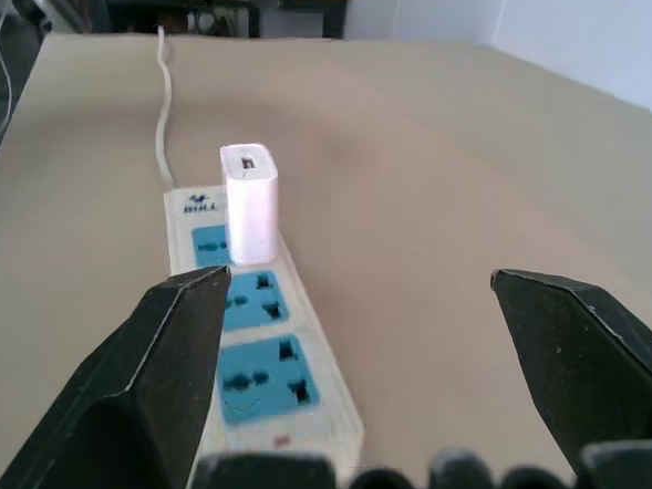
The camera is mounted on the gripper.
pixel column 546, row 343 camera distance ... 8.2 cm
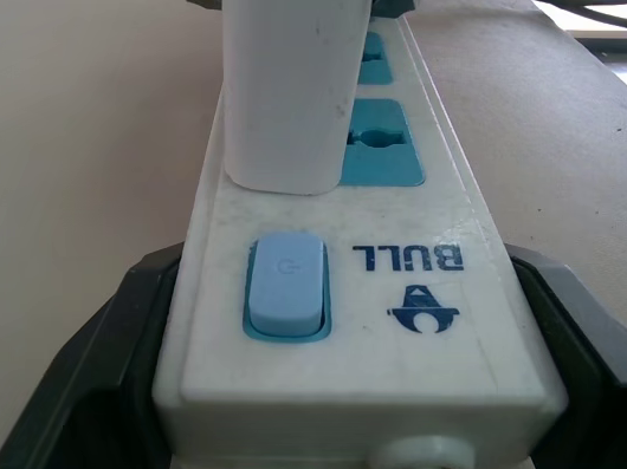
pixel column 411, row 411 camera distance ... 6.4 cm
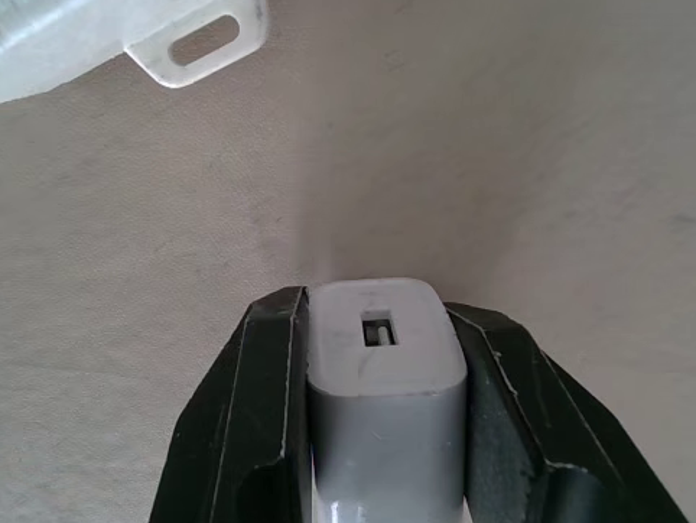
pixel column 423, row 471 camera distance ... 7.9 cm
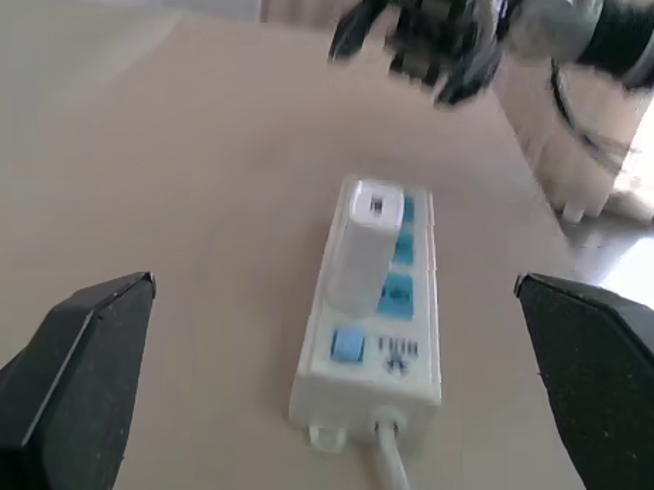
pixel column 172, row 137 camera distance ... 42.6 cm
